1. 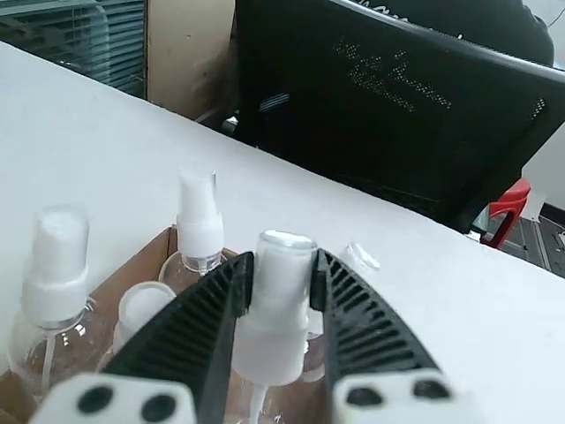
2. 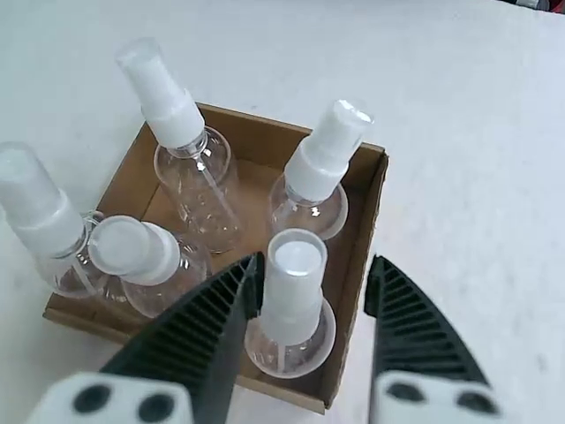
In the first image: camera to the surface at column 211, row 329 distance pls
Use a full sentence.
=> Measured from the camera, the surface at column 211, row 329 is 0.098 m away.
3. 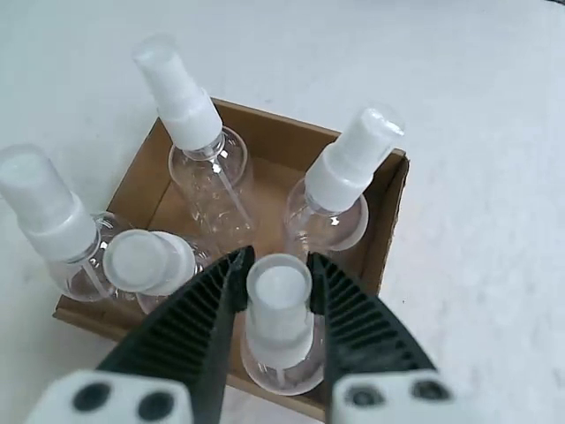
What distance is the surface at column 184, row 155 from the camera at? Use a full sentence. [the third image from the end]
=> The surface at column 184, row 155 is at a depth of 0.488 m.
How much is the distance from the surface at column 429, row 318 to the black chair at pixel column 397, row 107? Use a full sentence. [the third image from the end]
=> The distance separating the surface at column 429, row 318 and the black chair at pixel column 397, row 107 is roughly 0.296 m.
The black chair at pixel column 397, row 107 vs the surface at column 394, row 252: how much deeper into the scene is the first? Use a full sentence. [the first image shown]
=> The additional distance from the camera to the black chair at pixel column 397, row 107, beyond the surface at column 394, row 252, is 0.103 m.
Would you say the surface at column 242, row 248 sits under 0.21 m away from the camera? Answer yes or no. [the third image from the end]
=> no
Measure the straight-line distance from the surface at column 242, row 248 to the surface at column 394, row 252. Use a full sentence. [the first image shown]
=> In the real scene, the surface at column 242, row 248 and the surface at column 394, row 252 are separated by 0.170 m, point to point.
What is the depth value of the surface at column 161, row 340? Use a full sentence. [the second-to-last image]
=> Seen from the camera, the surface at column 161, row 340 lies at a depth of 0.093 m.
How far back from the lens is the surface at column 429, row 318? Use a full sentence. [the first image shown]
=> The z-distance from the camera to the surface at column 429, row 318 is 0.368 m.
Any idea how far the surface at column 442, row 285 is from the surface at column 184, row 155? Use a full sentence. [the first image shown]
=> The direct distance between the surface at column 442, row 285 and the surface at column 184, row 155 works out to 0.331 m.
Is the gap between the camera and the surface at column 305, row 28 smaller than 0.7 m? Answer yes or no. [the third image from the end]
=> yes
